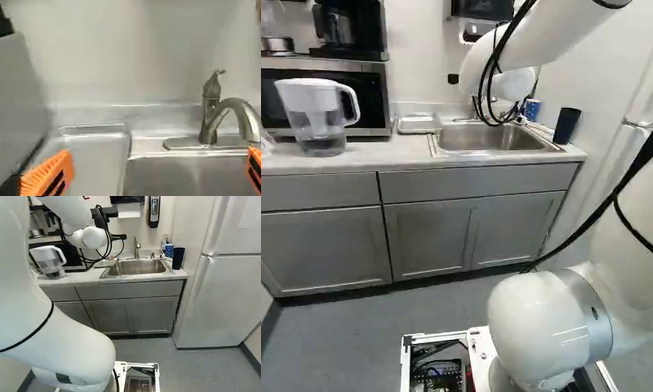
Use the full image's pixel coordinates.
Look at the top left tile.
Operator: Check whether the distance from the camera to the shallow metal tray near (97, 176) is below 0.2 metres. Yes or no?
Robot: no
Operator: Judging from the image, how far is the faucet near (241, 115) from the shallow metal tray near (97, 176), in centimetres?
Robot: The distance is about 37.5 centimetres.
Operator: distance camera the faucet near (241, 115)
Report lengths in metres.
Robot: Looks like 0.387 metres.
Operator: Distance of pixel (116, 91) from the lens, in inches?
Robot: Somewhere near 27.3 inches.
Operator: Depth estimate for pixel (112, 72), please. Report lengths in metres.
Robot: Roughly 0.668 metres from the viewpoint.
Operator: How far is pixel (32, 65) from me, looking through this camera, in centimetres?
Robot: Maybe 63.9 centimetres.
